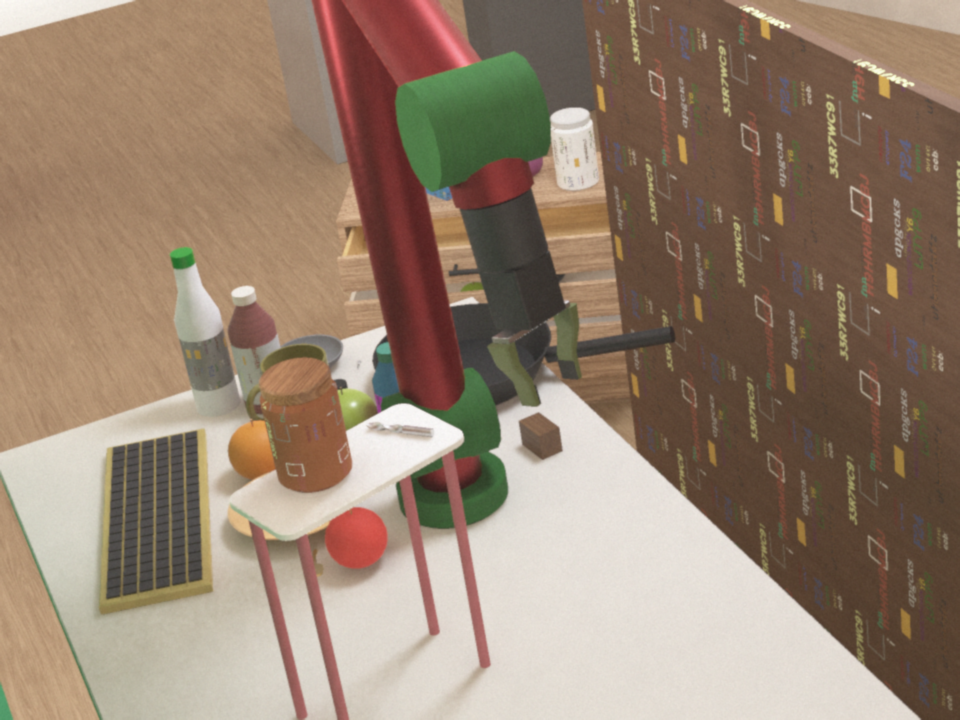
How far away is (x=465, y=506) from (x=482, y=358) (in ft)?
1.29

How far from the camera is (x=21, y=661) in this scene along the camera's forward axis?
129.71 inches

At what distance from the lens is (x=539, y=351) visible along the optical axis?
8.160 feet

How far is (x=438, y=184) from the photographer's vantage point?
1.67 meters

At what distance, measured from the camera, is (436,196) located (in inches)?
143.89

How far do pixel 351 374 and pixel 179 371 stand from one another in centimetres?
168.5

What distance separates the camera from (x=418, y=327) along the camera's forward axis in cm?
209.8

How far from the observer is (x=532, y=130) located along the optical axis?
1671mm

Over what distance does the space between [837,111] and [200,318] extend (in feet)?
2.87

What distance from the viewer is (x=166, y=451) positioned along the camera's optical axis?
240.1 centimetres

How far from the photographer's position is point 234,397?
2.50m

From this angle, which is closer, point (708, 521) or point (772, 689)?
point (772, 689)

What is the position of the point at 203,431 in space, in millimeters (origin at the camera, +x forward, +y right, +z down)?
(2438, -361, 93)

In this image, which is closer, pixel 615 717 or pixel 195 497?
pixel 615 717

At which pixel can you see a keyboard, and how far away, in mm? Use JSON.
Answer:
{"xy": [156, 522], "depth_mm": 2257}

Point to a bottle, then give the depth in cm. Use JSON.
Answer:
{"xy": [250, 340], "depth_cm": 242.8}

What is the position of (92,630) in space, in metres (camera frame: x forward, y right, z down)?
(2.111, -0.437, 0.305)

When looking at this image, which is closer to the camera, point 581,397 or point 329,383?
point 329,383

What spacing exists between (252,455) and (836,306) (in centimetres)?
72.7
